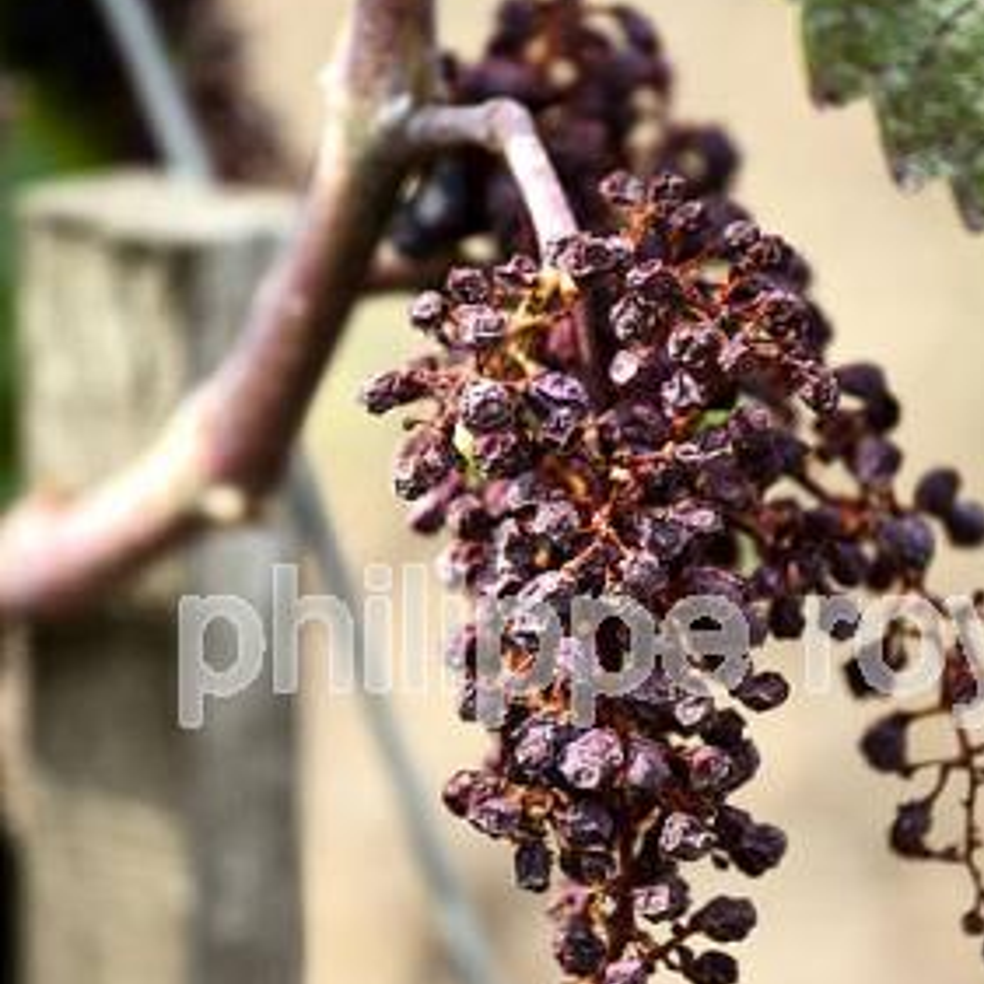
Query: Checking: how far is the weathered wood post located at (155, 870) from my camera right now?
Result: 103.3 cm
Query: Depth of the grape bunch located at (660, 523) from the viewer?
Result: 56.1 cm
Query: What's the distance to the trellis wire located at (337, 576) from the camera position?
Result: 86.8 cm
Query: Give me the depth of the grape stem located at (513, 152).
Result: 59.9 cm
